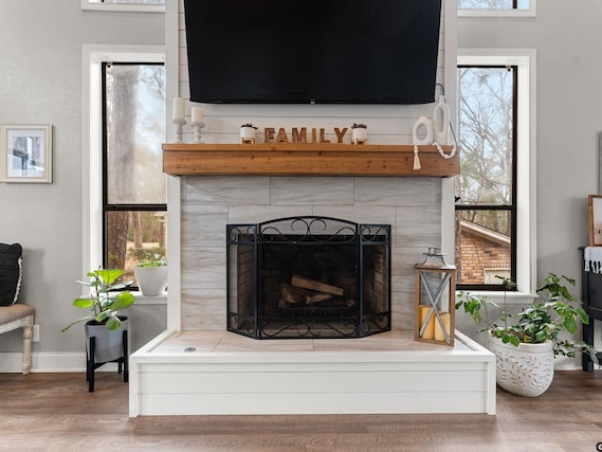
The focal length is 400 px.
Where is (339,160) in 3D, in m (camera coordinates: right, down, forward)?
(0.21, -0.37, 2.21)

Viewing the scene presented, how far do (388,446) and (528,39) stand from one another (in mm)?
2789

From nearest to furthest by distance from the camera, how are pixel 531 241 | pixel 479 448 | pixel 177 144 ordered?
pixel 479 448, pixel 177 144, pixel 531 241

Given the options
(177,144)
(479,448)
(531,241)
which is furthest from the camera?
(531,241)

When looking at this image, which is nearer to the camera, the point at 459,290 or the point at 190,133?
the point at 190,133

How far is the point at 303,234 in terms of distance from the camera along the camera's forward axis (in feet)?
8.02

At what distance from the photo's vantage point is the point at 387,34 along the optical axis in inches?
90.1

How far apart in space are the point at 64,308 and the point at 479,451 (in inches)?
106

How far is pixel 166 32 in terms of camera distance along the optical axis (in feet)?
7.96

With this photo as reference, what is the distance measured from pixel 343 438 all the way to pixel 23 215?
8.38ft

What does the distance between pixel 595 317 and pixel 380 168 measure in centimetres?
181

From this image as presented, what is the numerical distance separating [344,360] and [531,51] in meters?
2.49

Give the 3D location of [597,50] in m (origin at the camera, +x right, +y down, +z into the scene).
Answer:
(2.09, -1.24, 2.74)

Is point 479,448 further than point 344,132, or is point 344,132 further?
point 344,132

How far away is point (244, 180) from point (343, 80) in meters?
0.84

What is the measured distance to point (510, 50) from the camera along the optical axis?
9.04 ft

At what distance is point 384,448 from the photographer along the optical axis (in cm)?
171

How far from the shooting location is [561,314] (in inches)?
90.4

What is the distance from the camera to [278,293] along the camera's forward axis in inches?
91.3

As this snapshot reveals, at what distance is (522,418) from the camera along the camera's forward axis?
198cm

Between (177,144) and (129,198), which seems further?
(129,198)

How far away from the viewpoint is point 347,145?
2.22 meters

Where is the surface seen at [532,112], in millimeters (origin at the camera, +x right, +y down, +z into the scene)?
(1635, -799, 2752)
